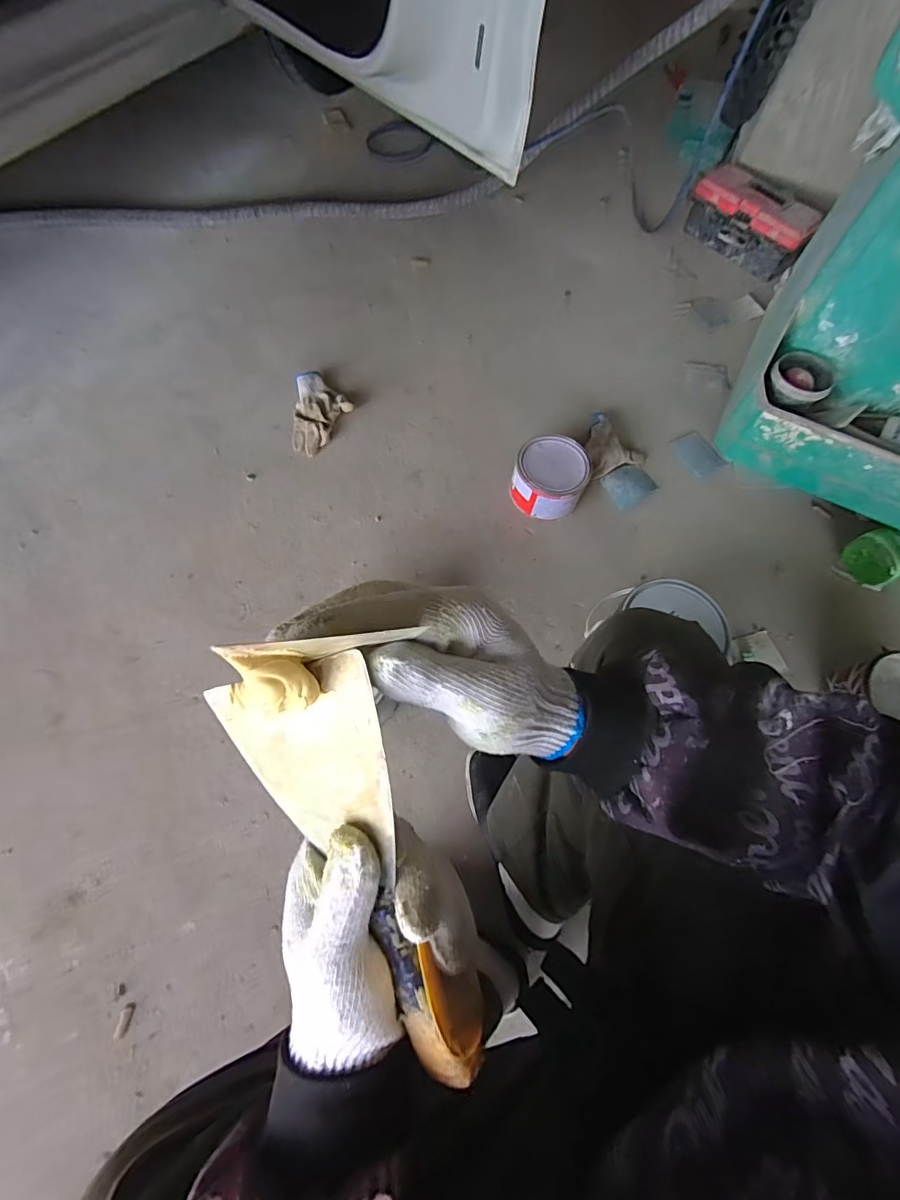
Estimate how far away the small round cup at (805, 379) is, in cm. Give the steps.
Endpoints: (767, 381), (834, 381)
Physical size ≈ 11.0 cm
Apparent size = 834 - 767 = 67 px
Focal length ≈ 490 px
Distance = focal length * physical size / apparent size = 490 * 11.0 / 67 = 80.4 cm
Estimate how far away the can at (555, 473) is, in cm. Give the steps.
Endpoints: (550, 435), (550, 520)
Physical size ≈ 15.7 cm
Apparent size = 520 - 435 = 85 px
Distance = focal length * physical size / apparent size = 490 * 15.7 / 85 = 90.5 cm
